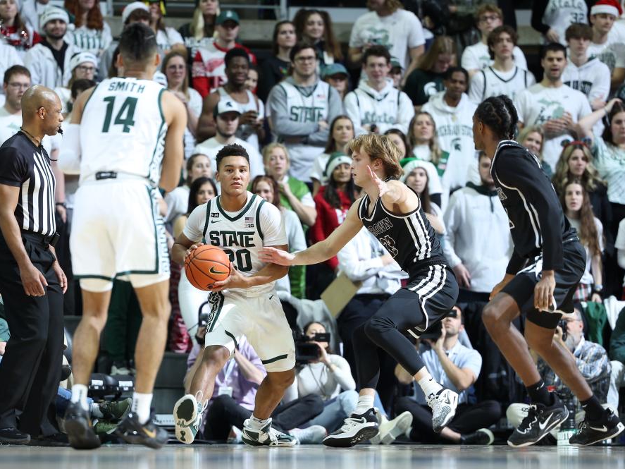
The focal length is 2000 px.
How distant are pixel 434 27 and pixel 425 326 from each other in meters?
15.4

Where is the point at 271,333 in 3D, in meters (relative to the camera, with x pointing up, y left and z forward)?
(-0.71, 0.29, 14.38)

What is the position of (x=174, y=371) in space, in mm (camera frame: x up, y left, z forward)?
(-1308, 1322, 19166)

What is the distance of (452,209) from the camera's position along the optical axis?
21.4 m

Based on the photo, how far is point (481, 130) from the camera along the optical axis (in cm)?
1397

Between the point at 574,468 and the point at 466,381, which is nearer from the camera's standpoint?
the point at 574,468

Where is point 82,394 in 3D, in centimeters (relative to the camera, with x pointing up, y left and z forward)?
(-88, 127, 1101)

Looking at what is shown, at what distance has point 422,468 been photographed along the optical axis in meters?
8.56

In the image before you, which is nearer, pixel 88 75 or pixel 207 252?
pixel 207 252

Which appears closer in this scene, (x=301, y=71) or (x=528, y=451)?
(x=528, y=451)

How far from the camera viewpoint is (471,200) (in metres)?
21.3

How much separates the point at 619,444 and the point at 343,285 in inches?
120

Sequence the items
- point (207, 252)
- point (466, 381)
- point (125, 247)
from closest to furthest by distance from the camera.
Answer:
point (125, 247) < point (207, 252) < point (466, 381)

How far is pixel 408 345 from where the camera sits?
1333cm

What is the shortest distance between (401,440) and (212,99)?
5.96 meters

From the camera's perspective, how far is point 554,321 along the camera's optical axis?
13.6m

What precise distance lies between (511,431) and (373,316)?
6346 millimetres

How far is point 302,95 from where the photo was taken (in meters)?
23.8

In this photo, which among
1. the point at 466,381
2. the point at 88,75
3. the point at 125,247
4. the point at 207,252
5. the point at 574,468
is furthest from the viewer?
the point at 88,75

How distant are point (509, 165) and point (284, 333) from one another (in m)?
2.25

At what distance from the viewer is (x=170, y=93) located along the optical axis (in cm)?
1221

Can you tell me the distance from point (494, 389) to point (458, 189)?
3.54 metres

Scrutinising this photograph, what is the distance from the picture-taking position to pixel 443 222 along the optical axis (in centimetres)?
2115
